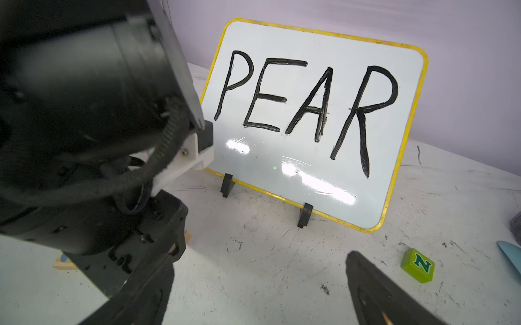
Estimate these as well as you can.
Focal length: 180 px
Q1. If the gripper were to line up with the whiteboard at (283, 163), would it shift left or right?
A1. right

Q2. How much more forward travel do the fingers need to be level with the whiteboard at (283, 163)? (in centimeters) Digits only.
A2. 20.9

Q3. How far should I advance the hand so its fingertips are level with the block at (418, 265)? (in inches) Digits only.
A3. 4.2

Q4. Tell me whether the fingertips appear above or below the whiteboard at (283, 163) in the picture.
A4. below

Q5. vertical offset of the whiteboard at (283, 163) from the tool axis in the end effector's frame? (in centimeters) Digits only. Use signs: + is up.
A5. -5.5

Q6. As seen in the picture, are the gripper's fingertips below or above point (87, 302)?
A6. above

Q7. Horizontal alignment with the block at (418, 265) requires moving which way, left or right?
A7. right

